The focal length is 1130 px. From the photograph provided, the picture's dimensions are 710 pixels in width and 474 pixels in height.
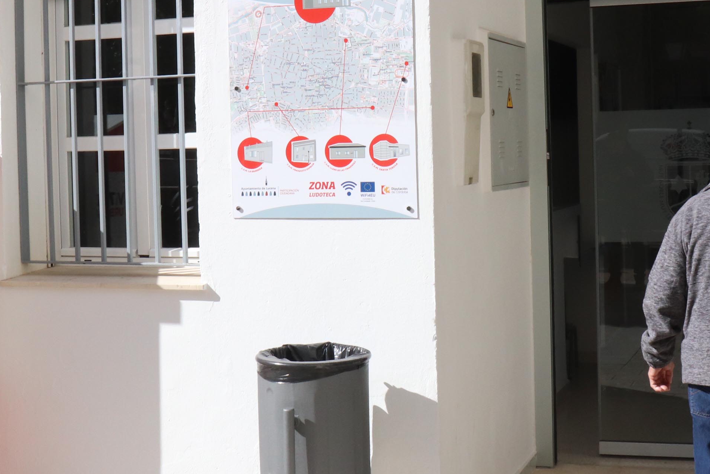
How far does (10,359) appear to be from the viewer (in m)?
5.34

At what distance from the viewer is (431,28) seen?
442cm

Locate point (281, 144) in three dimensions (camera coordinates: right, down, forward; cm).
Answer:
(-30, -38, 469)

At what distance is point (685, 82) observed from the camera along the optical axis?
5884 millimetres

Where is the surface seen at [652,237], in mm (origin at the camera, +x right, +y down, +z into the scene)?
(1630, 5, 6082)

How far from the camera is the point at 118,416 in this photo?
514 centimetres

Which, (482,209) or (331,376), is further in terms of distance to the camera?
(482,209)

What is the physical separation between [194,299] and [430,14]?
1.59 metres

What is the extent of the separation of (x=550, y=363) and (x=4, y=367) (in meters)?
2.74

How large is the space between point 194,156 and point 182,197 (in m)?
0.25

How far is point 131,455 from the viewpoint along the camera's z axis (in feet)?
16.8

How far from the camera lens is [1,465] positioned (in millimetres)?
5408

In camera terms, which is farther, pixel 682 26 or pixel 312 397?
pixel 682 26

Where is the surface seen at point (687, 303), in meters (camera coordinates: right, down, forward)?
(1.20, 0.24, 4.00)

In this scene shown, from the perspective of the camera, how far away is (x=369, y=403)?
4.54 metres

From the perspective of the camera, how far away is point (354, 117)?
4.55m

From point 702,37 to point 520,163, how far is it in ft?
3.96

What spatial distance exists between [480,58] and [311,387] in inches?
67.1

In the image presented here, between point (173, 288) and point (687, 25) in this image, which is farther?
point (687, 25)

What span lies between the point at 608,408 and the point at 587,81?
1.81m

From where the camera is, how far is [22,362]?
5319 mm
